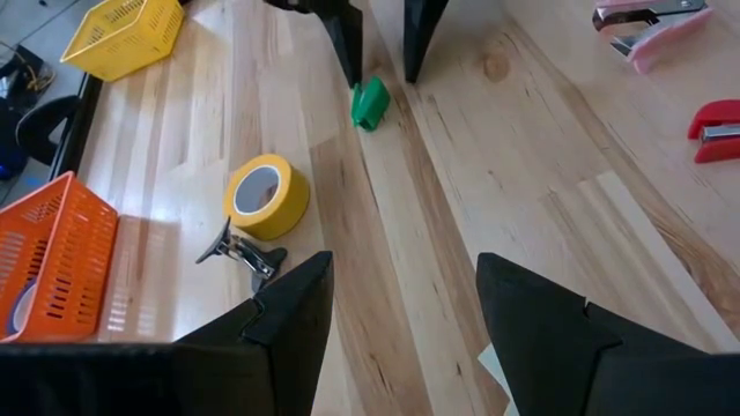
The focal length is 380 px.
1. If a robot misplaced the stapler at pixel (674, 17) onto the yellow tape roll's location, which direction in the image fixes it, left or right? Answer in JSON.
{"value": "right"}
2. Of the two upright gridlines in a rule-of-thirds overlay, which one, right or left, is more distant from the stapler? Answer in JSON.
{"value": "left"}
